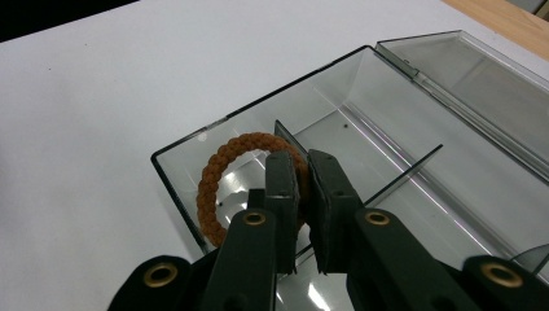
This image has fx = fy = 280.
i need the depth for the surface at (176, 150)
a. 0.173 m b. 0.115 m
b.
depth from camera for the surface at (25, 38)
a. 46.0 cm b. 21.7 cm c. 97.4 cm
b.
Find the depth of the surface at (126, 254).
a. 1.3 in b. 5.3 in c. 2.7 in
b.
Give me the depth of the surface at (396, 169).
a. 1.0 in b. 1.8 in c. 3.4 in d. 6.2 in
d.
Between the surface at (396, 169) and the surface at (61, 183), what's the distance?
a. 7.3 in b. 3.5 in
a.
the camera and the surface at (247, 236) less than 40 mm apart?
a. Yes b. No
b.
